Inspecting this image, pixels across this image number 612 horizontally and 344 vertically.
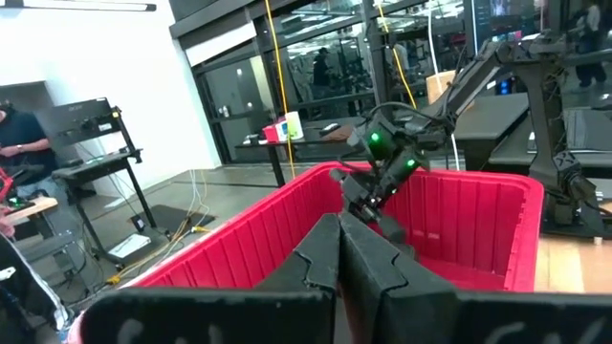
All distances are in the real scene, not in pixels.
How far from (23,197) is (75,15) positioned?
2.477m

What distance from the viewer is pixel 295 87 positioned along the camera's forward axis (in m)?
4.562

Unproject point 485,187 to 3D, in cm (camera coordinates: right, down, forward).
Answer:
(31.3, 2.3, 54.7)

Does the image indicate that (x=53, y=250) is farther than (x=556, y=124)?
Yes

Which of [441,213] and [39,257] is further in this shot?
[39,257]

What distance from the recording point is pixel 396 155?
0.565 meters

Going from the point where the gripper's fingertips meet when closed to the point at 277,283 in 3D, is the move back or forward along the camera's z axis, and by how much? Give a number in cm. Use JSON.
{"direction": "back", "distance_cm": 5.0}

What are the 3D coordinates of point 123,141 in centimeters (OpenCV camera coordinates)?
(-180.4, -32.4, 299.9)

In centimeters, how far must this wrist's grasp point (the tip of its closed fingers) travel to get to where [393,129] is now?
46.5

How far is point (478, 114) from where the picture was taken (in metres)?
1.230

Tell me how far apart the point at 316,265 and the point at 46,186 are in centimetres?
356.5

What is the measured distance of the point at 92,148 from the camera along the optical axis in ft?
10.043

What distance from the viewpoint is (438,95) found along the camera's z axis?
1327 mm

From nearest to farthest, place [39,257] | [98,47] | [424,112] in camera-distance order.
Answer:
[424,112] < [39,257] < [98,47]

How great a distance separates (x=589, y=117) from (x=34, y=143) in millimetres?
3813

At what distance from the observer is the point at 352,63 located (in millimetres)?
4037

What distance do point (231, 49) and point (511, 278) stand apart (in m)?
5.117

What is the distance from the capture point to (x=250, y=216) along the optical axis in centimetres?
56.5

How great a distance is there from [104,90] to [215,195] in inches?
79.67

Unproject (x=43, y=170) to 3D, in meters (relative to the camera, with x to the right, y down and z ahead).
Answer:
(-2.393, -0.040, 2.761)

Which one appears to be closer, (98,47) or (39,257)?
(39,257)

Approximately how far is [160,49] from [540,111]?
519.2 centimetres

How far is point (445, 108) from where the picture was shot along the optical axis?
546mm

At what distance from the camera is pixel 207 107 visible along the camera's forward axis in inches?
213.33

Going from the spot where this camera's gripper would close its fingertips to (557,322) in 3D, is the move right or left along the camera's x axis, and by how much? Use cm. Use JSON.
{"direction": "right", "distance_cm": 1.8}

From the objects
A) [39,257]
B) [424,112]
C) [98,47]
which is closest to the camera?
[424,112]

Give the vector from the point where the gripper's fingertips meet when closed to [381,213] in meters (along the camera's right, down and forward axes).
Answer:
(0.123, 0.052, 0.460)
